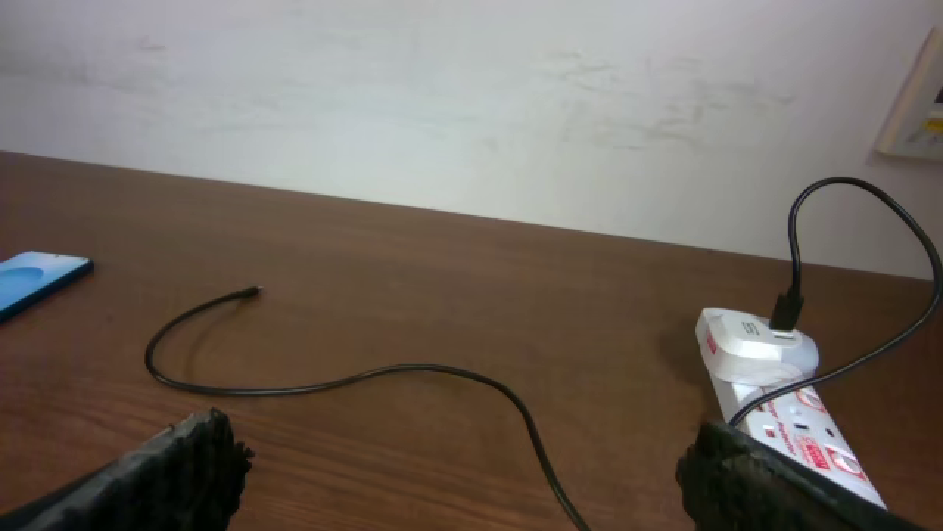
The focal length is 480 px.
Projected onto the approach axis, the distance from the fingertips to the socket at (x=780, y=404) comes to 18.3 cm.
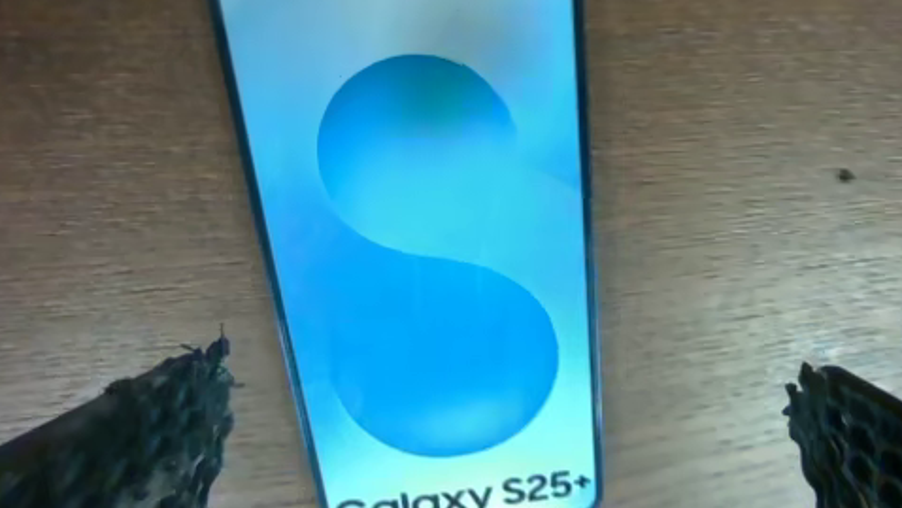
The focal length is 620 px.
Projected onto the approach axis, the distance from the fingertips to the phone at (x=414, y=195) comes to 5.1 cm.
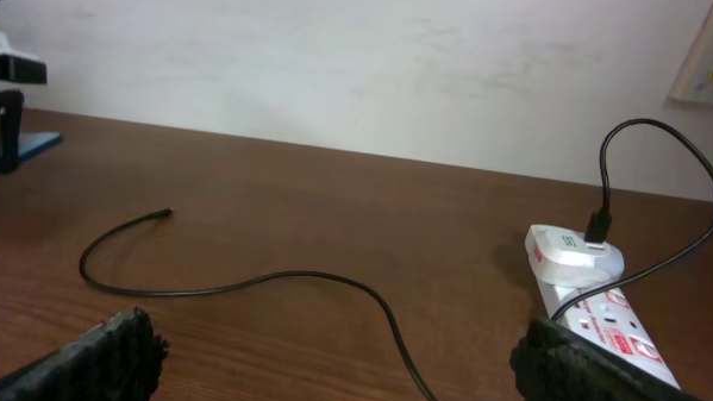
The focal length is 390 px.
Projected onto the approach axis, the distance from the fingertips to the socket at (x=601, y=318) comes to 16.8 cm.
